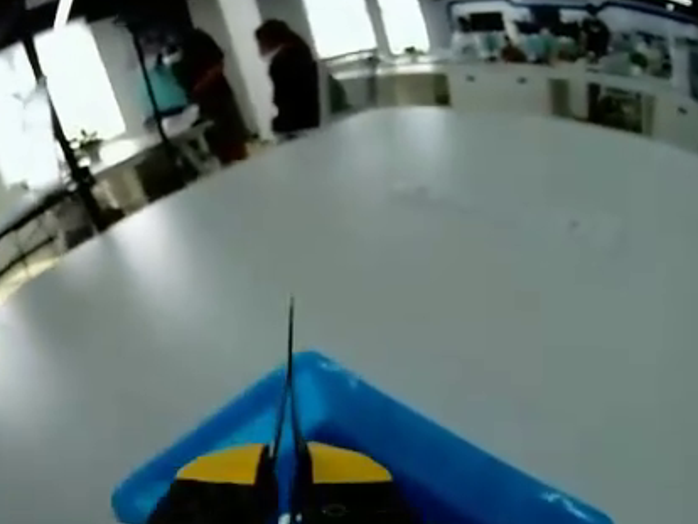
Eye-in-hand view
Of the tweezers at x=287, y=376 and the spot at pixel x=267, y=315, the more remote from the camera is the spot at pixel x=267, y=315.
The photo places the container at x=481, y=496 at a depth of 4.7 in.
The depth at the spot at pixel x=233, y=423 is 5.8 in.
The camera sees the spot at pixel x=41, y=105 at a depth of 18.8 in.
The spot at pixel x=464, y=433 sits 6.9 in from the camera.
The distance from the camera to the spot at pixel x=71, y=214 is 62.2 in.
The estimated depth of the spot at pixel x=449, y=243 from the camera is 13.4 in.
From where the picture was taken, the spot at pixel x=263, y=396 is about 6.2 in away.
